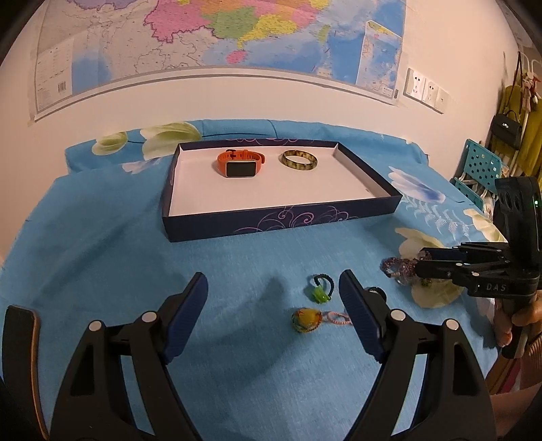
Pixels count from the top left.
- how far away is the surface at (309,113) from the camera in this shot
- 41.4 cm
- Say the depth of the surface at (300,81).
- 36.1 cm
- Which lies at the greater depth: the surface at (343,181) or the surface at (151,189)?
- the surface at (343,181)
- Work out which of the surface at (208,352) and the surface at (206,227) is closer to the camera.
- the surface at (208,352)
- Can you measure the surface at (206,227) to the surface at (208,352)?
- 10.9 cm
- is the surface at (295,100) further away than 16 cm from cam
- yes
